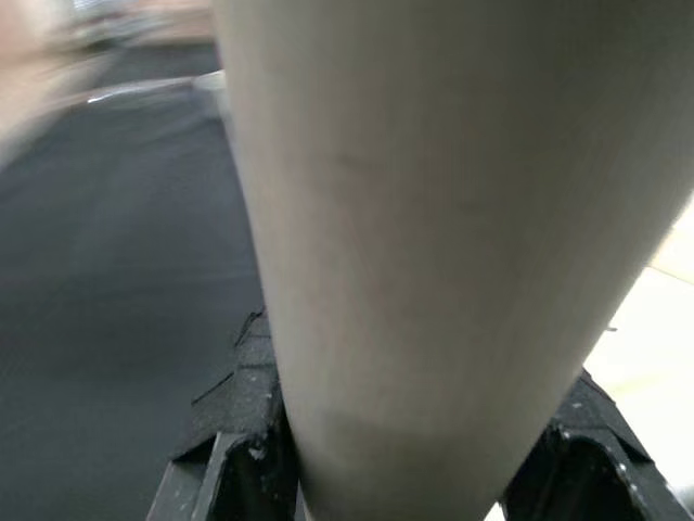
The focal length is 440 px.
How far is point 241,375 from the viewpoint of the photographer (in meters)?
0.066

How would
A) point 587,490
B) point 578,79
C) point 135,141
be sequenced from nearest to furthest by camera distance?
1. point 578,79
2. point 587,490
3. point 135,141

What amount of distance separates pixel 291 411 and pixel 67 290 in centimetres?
28.7

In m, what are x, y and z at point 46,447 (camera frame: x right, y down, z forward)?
(-0.146, 0.091, 0.215)

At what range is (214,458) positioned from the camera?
0.184ft

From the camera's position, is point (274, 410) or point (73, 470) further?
point (73, 470)

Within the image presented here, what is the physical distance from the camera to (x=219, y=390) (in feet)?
0.216

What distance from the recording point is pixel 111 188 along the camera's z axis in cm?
37.2

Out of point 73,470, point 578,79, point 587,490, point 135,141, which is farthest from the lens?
point 135,141

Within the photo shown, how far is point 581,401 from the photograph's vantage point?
0.214 ft

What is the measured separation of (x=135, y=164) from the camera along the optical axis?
0.401 metres

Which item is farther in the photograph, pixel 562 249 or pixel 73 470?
pixel 73 470

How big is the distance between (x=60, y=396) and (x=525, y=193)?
0.874ft

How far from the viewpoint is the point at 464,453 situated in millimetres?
56

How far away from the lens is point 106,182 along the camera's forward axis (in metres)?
0.379

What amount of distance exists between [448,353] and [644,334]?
221mm

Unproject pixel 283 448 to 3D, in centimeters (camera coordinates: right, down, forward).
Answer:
(-0.9, 2.6, 6.2)

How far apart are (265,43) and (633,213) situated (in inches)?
1.69

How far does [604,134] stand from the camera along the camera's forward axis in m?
0.042

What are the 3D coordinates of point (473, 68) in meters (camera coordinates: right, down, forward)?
(0.011, -0.017, 0.040)

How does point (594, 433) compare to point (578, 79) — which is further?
point (594, 433)

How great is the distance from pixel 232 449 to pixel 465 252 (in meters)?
0.038
